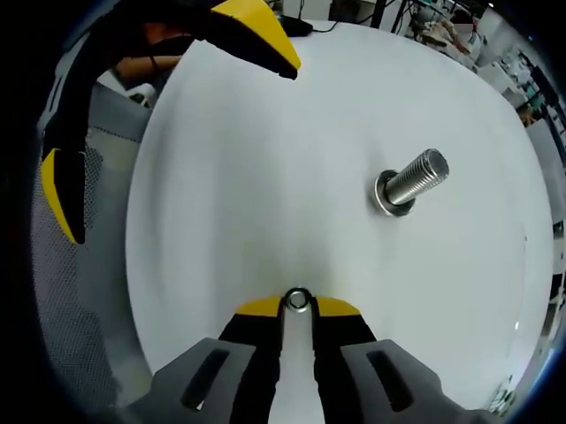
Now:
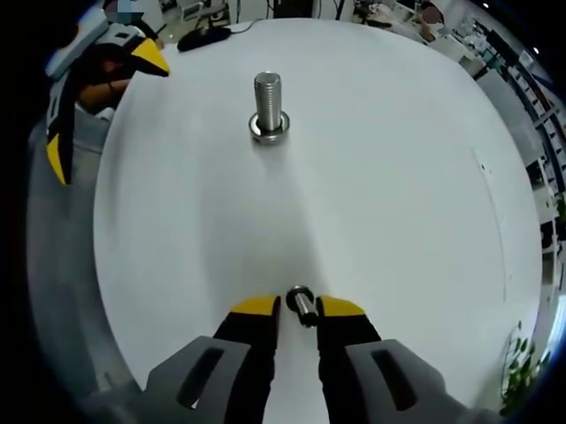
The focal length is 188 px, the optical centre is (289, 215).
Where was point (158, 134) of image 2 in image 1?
[229, 152]
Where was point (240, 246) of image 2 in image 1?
hidden
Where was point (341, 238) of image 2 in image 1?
[423, 319]
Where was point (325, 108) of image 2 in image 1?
hidden
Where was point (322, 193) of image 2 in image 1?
[421, 278]
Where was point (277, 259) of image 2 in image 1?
hidden
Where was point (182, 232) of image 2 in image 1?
hidden
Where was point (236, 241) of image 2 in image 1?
hidden
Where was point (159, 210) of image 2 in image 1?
[236, 270]
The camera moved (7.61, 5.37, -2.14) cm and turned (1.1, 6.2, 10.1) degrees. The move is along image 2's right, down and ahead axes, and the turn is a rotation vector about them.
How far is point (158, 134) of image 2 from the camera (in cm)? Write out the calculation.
Same point in image 1: (229, 152)
Lens distortion: too large to triangulate
Estimated depth: about 16.3 cm
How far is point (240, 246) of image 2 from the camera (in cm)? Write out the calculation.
Same point in image 1: hidden, so can't triangulate
Estimated depth: about 14.1 cm
